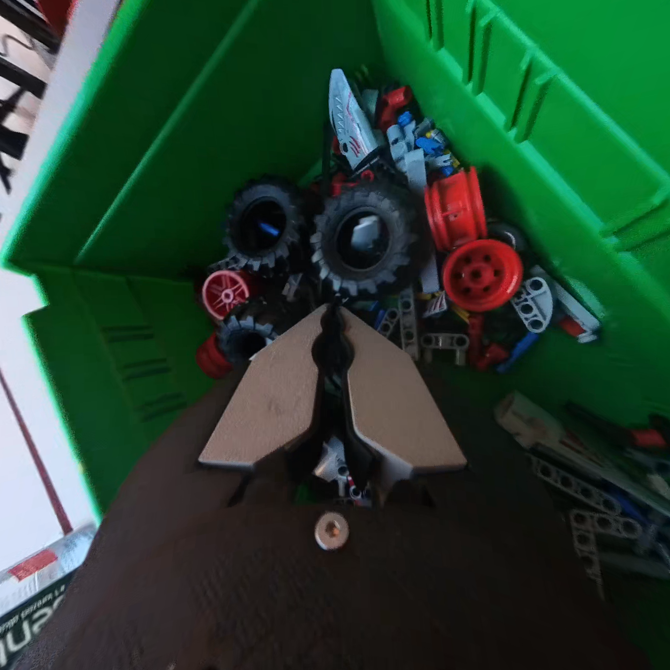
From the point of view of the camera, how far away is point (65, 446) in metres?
0.317

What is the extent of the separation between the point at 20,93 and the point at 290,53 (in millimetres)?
2605

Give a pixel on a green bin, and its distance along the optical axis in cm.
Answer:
[163,163], 13.2 cm

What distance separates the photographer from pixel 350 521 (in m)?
0.051

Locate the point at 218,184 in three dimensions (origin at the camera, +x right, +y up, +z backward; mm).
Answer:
(-64, 83, -156)

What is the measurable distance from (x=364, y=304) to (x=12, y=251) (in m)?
0.170

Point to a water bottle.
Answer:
(32, 580)

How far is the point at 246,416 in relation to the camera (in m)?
0.076

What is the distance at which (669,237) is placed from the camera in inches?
2.74

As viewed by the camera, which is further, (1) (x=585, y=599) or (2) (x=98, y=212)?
(2) (x=98, y=212)

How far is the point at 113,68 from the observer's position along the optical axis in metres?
0.099

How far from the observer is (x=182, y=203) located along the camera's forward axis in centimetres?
15.4

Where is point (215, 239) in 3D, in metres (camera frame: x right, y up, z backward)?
(-0.080, 0.064, -0.188)

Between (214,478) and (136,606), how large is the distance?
0.022m

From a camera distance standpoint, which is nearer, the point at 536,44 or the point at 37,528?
the point at 536,44

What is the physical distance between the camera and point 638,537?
4.65 inches

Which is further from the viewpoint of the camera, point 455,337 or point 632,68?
point 455,337

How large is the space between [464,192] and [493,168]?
16mm

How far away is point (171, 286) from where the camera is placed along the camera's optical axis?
198 millimetres
